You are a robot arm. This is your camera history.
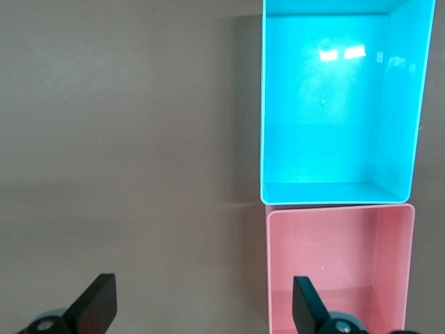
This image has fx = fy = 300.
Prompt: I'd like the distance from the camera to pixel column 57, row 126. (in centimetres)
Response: 56.1 cm

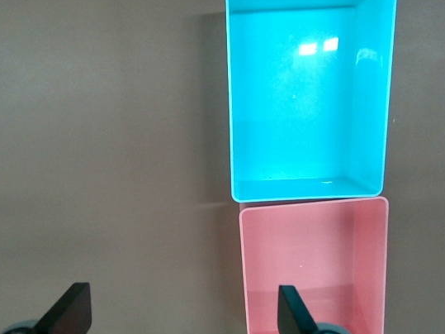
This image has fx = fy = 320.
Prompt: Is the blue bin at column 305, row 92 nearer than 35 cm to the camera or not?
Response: no

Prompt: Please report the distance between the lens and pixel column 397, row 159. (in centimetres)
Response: 61.0 cm

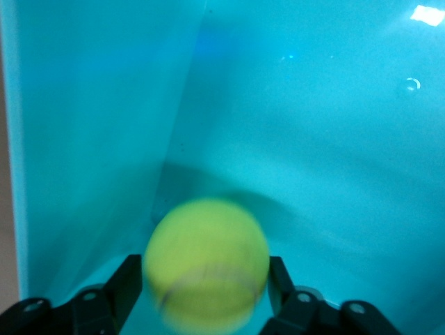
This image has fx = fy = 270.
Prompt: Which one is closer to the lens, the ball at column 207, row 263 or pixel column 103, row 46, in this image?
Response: pixel column 103, row 46

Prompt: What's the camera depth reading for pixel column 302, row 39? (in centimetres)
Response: 13.5 cm

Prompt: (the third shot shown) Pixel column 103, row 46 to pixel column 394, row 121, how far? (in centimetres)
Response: 14.1 cm

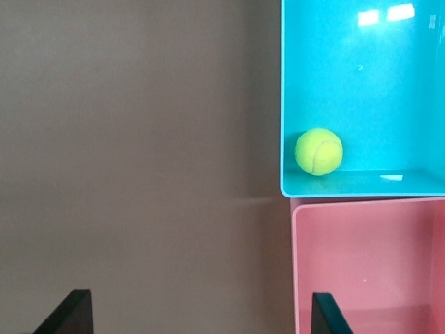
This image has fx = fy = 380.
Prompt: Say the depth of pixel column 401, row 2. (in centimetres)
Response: 50.7 cm

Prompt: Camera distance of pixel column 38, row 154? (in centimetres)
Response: 58.0 cm

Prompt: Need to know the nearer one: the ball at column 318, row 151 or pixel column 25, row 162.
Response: the ball at column 318, row 151

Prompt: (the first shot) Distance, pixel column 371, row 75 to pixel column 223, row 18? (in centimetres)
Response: 28.1 cm

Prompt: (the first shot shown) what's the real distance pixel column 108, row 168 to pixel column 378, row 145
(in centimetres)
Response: 50.9 cm

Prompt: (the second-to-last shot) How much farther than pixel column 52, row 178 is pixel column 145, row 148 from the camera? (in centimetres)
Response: 5.7 cm

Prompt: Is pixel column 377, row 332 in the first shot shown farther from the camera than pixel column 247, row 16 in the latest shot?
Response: yes

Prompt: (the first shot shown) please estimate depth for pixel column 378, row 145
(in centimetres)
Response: 55.3 cm

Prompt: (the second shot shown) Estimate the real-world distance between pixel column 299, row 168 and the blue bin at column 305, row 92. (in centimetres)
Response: 13.8 cm

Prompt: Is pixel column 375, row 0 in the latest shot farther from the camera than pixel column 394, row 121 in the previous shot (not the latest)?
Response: yes

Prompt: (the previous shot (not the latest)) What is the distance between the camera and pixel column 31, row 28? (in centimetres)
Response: 6.1 cm

